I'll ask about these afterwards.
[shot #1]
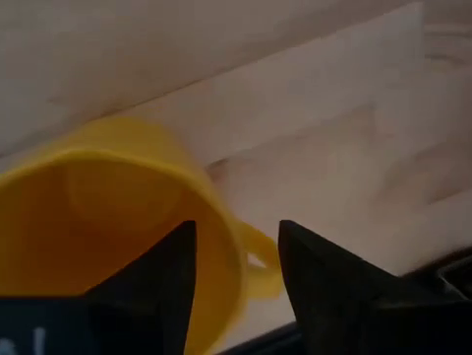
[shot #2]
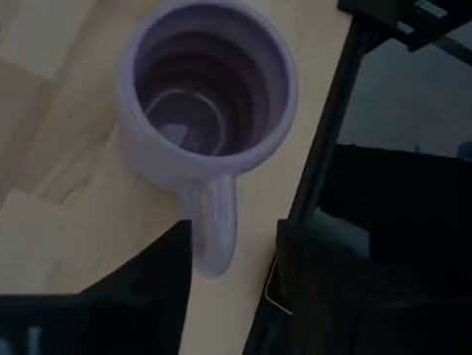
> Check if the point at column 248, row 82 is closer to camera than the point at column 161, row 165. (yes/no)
No.
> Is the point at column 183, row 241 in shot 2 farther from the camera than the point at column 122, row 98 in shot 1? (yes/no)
No.
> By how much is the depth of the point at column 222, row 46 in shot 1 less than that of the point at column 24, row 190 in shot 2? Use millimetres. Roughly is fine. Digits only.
39
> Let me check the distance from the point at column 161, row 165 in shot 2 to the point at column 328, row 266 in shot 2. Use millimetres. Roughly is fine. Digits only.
101
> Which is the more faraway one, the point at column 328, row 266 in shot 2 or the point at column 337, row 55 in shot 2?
point at column 337, row 55 in shot 2
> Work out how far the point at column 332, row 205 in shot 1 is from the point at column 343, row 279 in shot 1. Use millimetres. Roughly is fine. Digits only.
166
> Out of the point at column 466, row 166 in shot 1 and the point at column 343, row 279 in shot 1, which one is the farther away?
point at column 466, row 166 in shot 1
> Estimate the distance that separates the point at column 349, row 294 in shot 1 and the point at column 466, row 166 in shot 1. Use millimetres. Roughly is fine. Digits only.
232
